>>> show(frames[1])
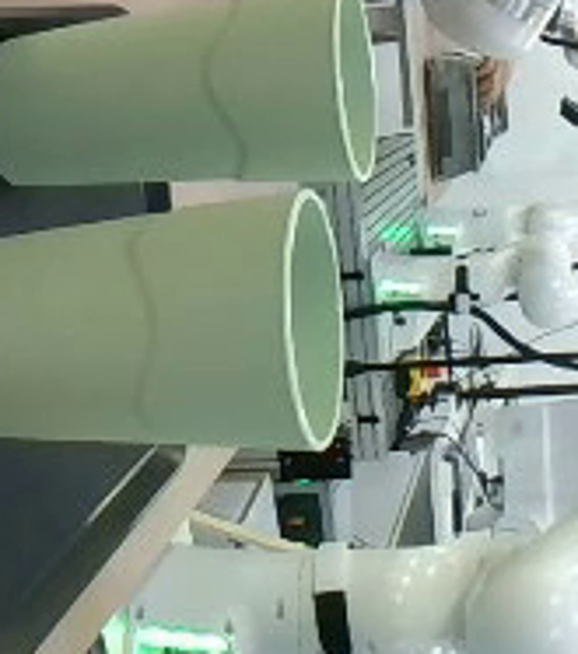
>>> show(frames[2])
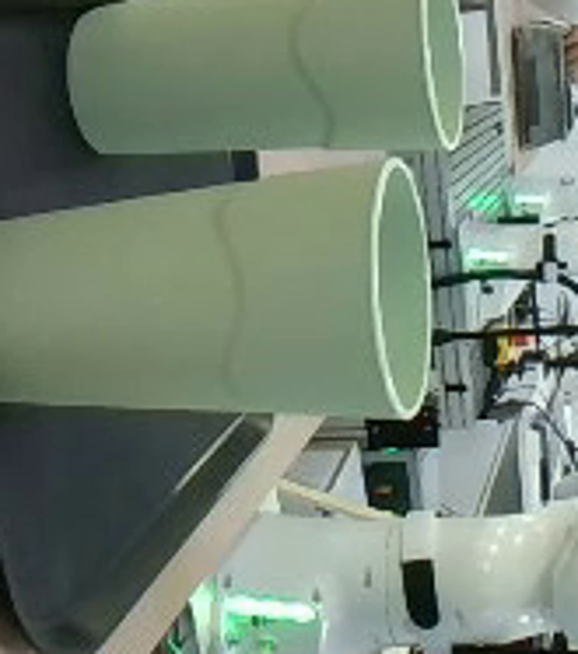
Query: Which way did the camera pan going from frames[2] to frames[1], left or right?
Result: right
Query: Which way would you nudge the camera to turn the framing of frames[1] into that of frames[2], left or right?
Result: left
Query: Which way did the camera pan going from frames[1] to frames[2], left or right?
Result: left
